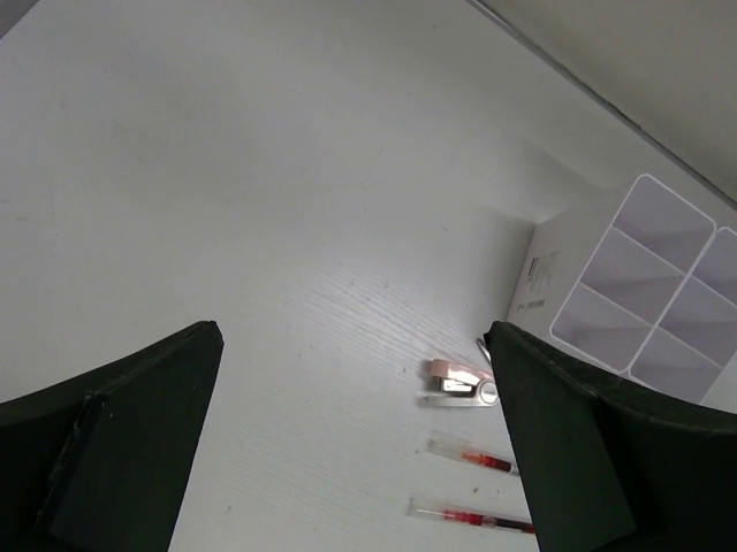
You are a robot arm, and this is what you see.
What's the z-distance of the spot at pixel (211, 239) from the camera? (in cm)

37.8

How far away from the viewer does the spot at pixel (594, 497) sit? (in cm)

8.1

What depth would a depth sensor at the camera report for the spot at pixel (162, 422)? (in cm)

11.0

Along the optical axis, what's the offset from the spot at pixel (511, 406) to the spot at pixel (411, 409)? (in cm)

28.2

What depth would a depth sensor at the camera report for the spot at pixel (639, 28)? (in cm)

50.1

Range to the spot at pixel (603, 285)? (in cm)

46.9

